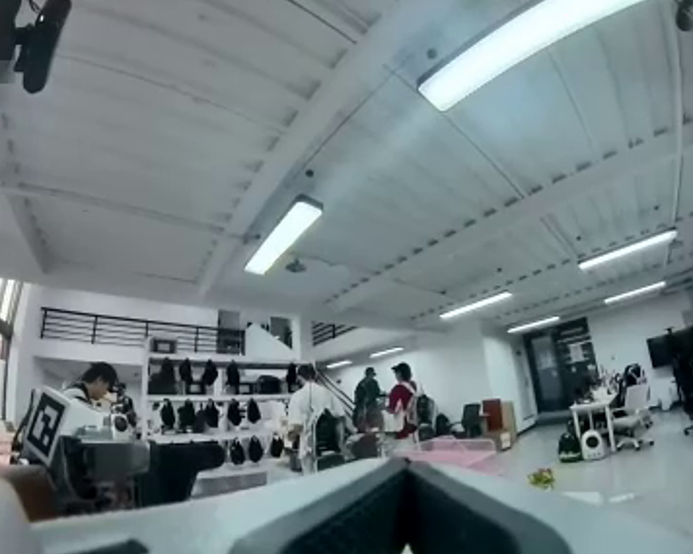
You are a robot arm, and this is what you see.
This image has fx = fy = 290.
**Question:** Which is nearer in depth, the point at (x=590, y=137) or the point at (x=285, y=302)?
**Answer:** The point at (x=590, y=137).

**Question:** Depth of the point at (x=176, y=90) from the viewer (m)?
**Answer:** 1.65 m.

**Question:** Answer this for the image: the point at (x=606, y=212) closer to the camera than the point at (x=287, y=67)? Return a boolean.
**Answer:** False

**Question:** How much is the distance from the point at (x=606, y=212) to the point at (x=285, y=302) (m)?
**Answer:** 4.71 m.

**Question:** What's the z-distance of the point at (x=629, y=234) from the camera (m)?
**Answer:** 2.99 m.

**Question:** How far off is the point at (x=331, y=304) from whoever took this picture (m)?
**Answer:** 5.12 m.

**Question:** How far does the point at (x=590, y=137) sit from the point at (x=176, y=90) (m)?
**Answer:** 2.96 m.

